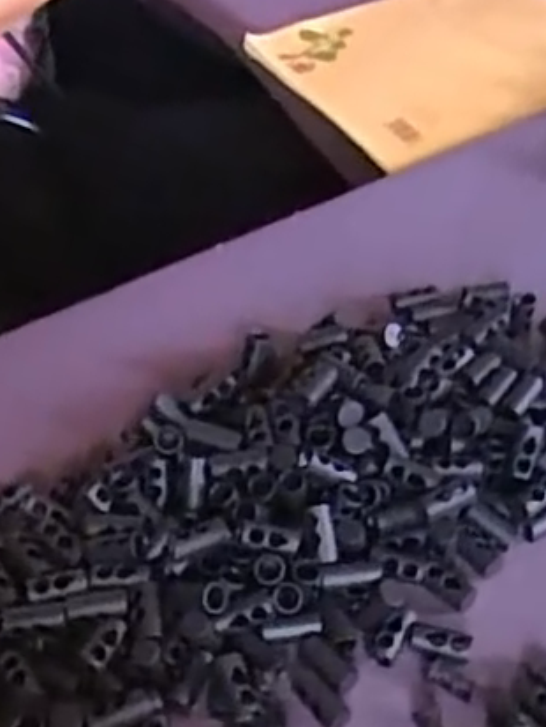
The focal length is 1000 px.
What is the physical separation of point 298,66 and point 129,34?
0.542ft

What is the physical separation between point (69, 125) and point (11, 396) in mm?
365

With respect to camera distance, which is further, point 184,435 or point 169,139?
point 169,139

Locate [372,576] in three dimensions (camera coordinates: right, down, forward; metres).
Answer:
(0.030, 0.065, 0.300)

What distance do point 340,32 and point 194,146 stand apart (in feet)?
0.520

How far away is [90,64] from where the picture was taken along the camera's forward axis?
26.83 inches

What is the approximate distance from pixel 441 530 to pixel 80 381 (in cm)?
15.2

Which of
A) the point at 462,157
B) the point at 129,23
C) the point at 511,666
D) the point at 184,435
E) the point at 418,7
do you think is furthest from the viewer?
the point at 129,23

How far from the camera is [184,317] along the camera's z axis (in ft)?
1.317

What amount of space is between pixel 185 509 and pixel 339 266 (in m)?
0.141

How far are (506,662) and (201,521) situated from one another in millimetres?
102

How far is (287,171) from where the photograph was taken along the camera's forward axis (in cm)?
69.7

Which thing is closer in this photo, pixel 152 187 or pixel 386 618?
pixel 386 618

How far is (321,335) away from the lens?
371 millimetres

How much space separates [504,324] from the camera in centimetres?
37.9

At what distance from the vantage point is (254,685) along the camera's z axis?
27.5 centimetres

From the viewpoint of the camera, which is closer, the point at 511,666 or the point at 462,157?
the point at 511,666

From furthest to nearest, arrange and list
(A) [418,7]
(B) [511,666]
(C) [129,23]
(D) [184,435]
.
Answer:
(C) [129,23], (A) [418,7], (D) [184,435], (B) [511,666]

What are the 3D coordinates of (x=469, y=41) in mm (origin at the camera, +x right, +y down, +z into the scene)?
(106, -171, 562)

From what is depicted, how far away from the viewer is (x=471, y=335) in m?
0.370

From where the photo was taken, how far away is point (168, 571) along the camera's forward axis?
30.1 centimetres

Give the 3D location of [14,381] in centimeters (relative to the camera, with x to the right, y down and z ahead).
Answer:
(-9.7, 0.7, 38.1)

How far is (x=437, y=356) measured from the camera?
355 millimetres
